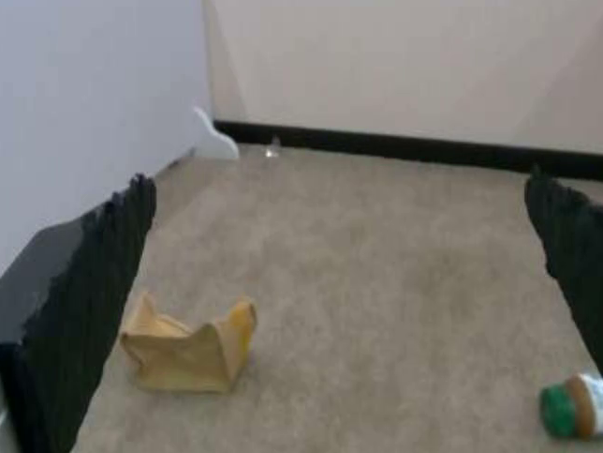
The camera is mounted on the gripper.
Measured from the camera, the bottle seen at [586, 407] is 49.7cm away.
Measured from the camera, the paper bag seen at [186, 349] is 56.2cm away.
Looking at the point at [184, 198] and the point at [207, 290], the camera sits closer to the point at [207, 290].
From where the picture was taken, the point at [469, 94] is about 110.5cm away.
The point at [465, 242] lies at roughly 86.9cm from the camera.
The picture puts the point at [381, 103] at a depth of 118.9cm.
